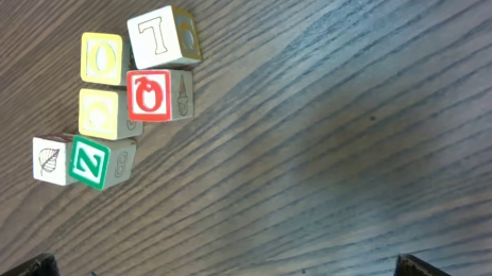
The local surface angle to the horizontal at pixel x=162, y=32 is 1°.
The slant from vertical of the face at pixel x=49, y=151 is 88°.
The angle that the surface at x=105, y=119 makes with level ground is 0°.
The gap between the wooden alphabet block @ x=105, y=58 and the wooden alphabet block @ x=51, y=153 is 45mm.
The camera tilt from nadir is 18°.
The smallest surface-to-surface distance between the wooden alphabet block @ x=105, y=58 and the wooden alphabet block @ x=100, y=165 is 36mm.
